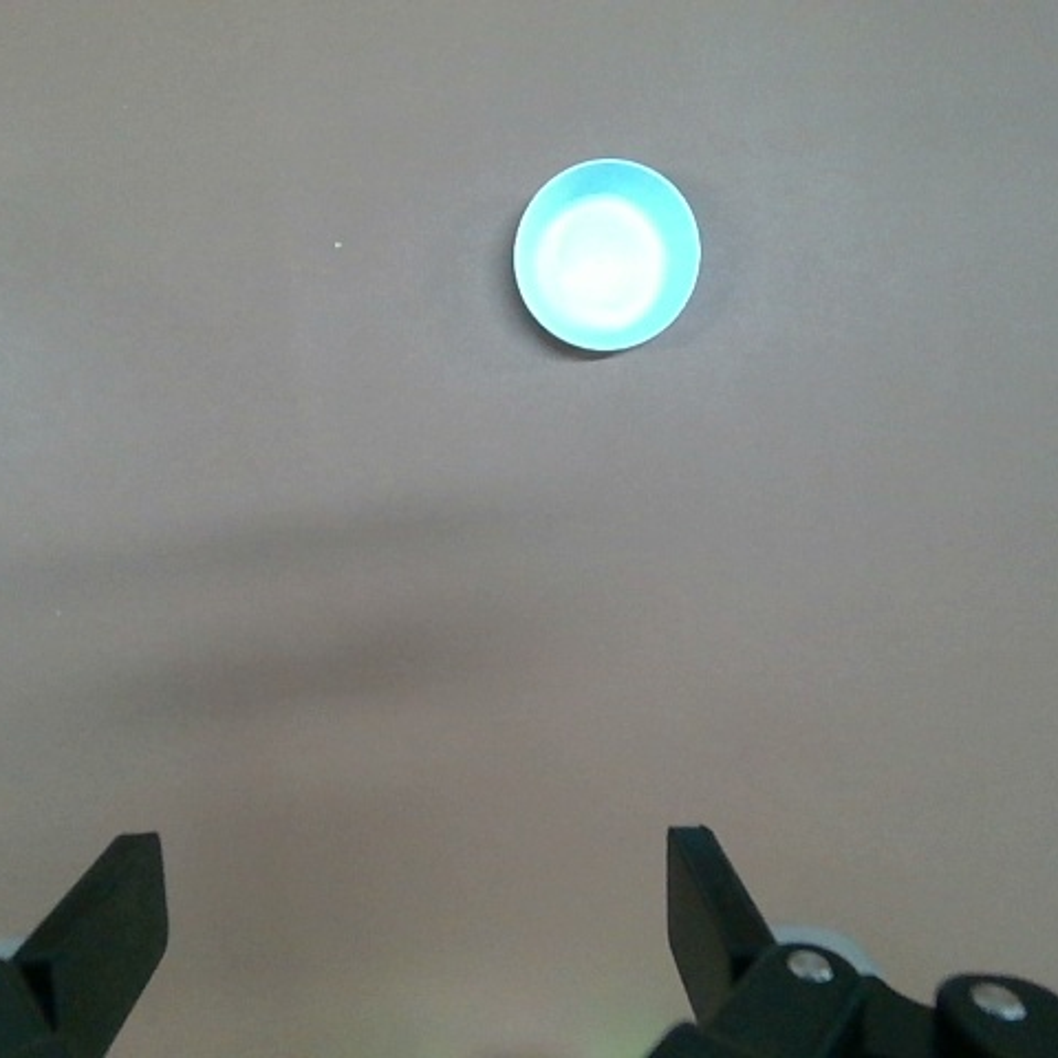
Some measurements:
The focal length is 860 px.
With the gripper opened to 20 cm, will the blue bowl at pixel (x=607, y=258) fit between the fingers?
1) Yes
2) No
1
